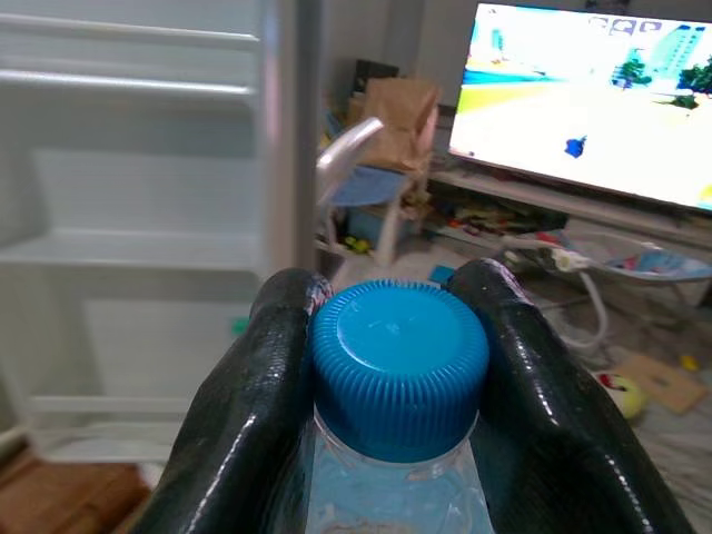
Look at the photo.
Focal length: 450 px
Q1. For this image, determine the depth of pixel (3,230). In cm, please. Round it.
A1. 54

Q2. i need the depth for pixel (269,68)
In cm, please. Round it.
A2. 43

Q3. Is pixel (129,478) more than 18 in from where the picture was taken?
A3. yep

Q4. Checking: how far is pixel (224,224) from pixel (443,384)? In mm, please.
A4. 558

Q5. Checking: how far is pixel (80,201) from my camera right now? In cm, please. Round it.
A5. 56

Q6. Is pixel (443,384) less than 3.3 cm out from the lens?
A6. nope

